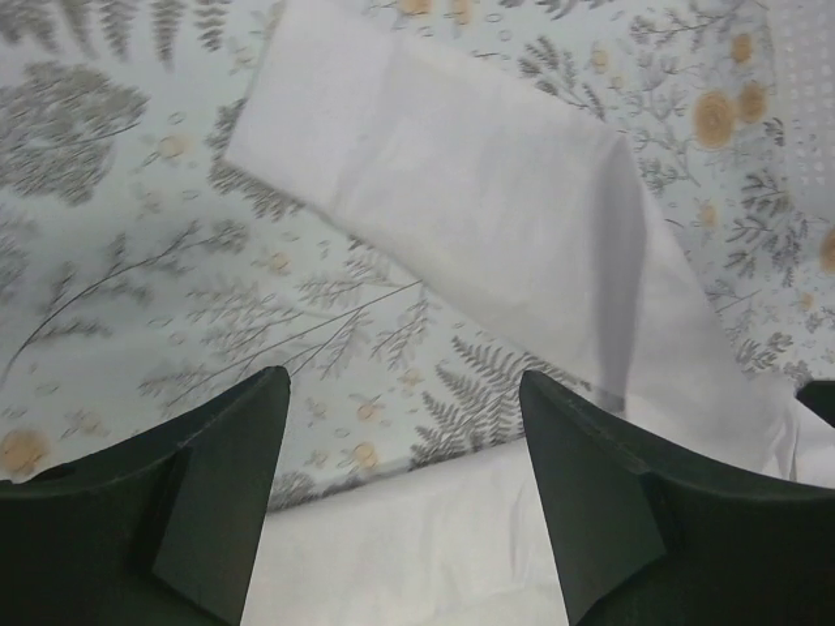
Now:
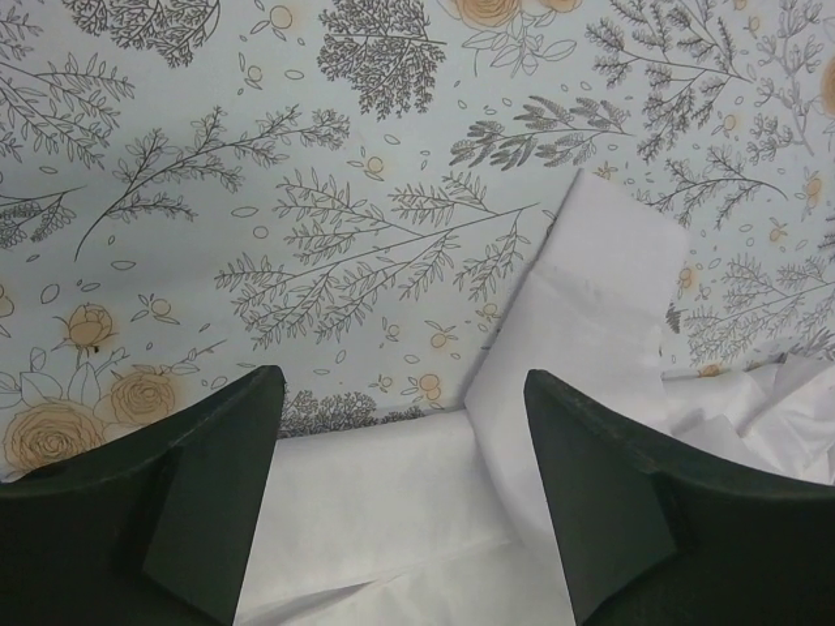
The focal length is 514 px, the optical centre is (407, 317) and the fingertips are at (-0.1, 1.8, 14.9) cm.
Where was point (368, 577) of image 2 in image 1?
out of view
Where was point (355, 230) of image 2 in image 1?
[268, 322]
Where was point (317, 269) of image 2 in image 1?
[236, 364]
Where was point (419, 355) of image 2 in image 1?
[348, 428]
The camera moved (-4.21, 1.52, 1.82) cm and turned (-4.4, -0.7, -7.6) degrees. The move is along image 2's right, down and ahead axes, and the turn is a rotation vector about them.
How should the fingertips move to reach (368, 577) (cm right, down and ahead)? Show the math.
Match in image 1: out of view, so can't triangulate
Depth by eye ≈ 29.0 cm
Right of the camera = (x - centre x) · depth / focal length = (368 - 407) · 29.0 / 514 = -2.2 cm
Down from the camera = (y - centre y) · depth / focal length = (577 - 317) · 29.0 / 514 = 14.7 cm
Offset = (right, down, depth) - fingertips = (-2.2, 14.7, 29.0) - (-0.1, 1.8, 14.9) = (-2.1, 12.9, 14.1) cm
Between the fingers? no
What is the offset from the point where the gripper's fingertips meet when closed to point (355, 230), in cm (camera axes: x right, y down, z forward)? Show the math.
Match in image 1: (268, 322)
Lens distortion: small
Corrected for the turn = (268, 322) rotated by (4.4, 0.7, 7.6) degrees = (277, 265)
Parallax in x = 277 - 355 = -78 px
Pixels from centre = 277 - 407 = -130 px
Depth = (focal length · move right - pixels from centre · move ahead) / parallax = (514 · (-4.21) - (-130) · 1.82) / (-78) = (-2163.94 - (-236.6)) / (-78) = -1927.34 / (-78) = 24.7 cm
Right of the camera = (x - centre x) · depth / focal length = (355 - 407) · 24.7 / 514 = -2.5 cm
Down from the camera = (y - centre y) · depth / focal length = (230 - 317) · 24.7 / 514 = -4.2 cm
Offset = (right, down, depth) - fingertips = (-2.5, -4.2, 24.7) - (-0.1, 1.8, 14.9) = (-2.4, -6.0, 9.8) cm
Between the fingers? no
